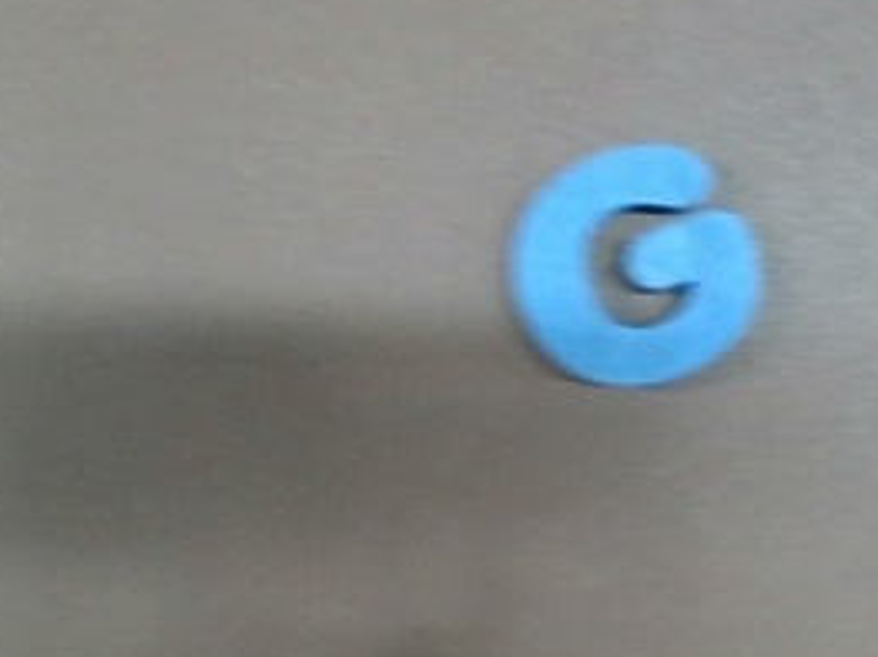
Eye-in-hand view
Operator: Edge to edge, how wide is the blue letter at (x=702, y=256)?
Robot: Close to 1.2 inches.
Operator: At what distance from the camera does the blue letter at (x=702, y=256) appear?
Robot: The depth is 6.7 inches.
